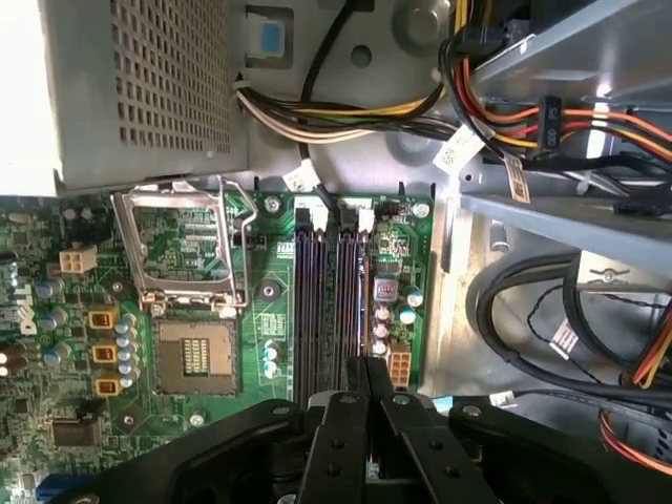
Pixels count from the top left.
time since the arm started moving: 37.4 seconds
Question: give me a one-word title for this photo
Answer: motherboard

Question: narrower than 0.03 metres, the open processor socket at pixel (190, 362)?
Answer: no

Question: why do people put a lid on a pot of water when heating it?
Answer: so it boils faster

Question: If I'm looking through this camera, how far away is the open processor socket at pixel (190, 362) (metres)?
Answer: 0.214

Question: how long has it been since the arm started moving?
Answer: it has been 37.4 seconds since the arm started moving.

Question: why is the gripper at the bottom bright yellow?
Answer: it isn't yellow, the gripper at the bottom is black.

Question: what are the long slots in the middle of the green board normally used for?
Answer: holding memory sticks

